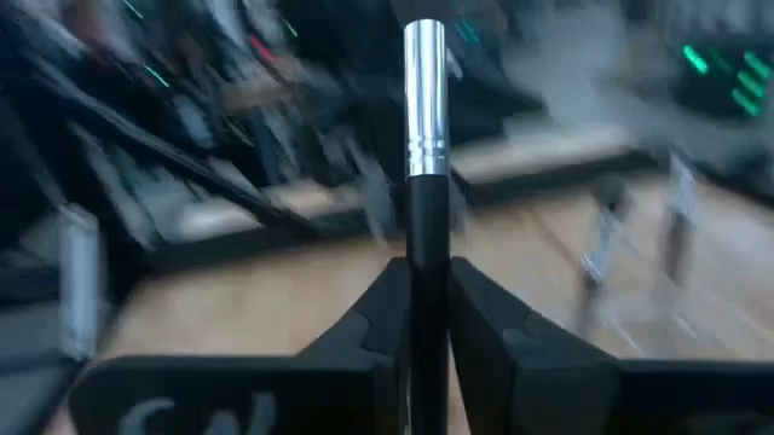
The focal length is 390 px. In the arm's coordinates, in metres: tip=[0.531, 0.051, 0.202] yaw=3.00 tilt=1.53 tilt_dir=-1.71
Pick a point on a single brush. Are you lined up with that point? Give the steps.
Single brush: pixel (423, 145)
Where the gripper would land, going straight down: (424, 285)
Error right in the picture ≈ 0.005 m
Error up in the picture ≈ 0.006 m
Picture right, in the arm's axes = (cos(yaw), sin(yaw)) = (cos(3.00), sin(3.00)) = (-0.990, 0.141)
Picture up, in the arm's axes = (-sin(yaw), cos(yaw)) = (-0.141, -0.990)
Move = error right × picture right + error up × picture up = 0.005 × (-0.990, 0.141) + 0.006 × (-0.141, -0.990) = (-0.006, -0.005) m
Goal = tip + move = (0.531, 0.051) + (-0.006, -0.005) = (0.525, 0.046) m
Length of the move = √((-0.006)² + (-0.005)²) = 0.008 m
Lined up (within 0.02 m)? 0.008 < 0.02, so yes
